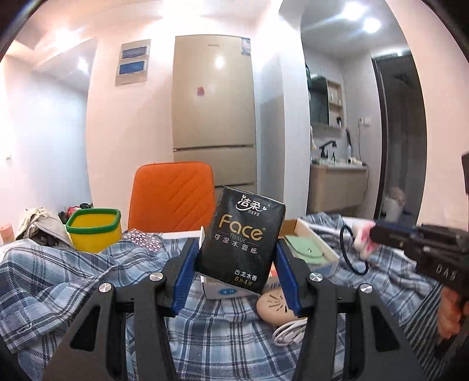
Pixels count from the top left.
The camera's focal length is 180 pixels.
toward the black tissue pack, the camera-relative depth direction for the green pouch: closer
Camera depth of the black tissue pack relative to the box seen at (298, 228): closer.
